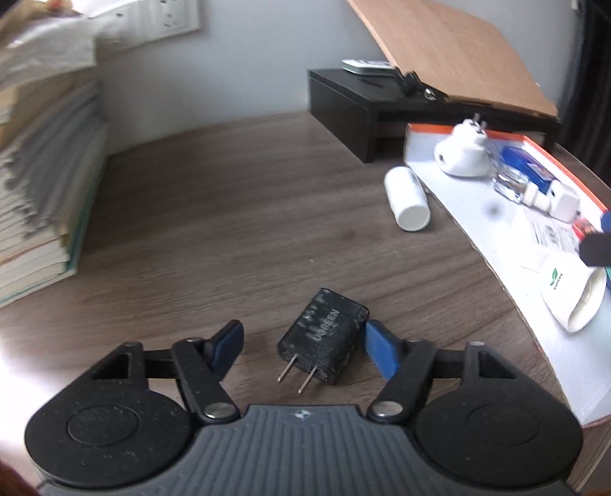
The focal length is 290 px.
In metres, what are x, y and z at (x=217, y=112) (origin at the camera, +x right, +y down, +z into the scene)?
(-0.142, -0.239, 0.398)

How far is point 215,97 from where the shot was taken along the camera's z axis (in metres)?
0.379

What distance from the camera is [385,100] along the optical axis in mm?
253

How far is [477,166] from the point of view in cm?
26.1

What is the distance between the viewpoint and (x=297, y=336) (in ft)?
0.471

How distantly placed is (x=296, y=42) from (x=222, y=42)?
114 mm

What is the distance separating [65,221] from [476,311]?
1.102 feet

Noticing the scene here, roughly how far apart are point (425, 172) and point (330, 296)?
8.37 inches

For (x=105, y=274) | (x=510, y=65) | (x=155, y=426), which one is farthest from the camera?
(x=510, y=65)

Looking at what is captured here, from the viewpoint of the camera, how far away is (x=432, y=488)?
0.035 m

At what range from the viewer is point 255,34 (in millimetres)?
324

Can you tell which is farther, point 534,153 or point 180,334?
point 534,153

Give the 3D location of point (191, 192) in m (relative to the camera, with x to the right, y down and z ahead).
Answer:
(-0.118, -0.071, 0.272)

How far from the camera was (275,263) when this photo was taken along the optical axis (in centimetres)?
20.6

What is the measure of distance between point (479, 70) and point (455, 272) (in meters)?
0.344

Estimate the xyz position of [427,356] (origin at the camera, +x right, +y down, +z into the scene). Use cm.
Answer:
(4.1, 3.2, 8.7)

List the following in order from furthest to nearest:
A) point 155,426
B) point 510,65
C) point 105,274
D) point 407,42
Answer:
point 510,65 → point 407,42 → point 105,274 → point 155,426

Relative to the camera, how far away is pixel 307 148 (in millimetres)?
330

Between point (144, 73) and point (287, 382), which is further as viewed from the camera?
point (144, 73)

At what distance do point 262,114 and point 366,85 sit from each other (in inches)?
7.68

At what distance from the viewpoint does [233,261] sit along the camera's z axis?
208mm

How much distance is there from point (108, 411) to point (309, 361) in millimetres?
101

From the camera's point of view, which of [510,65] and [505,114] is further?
[510,65]
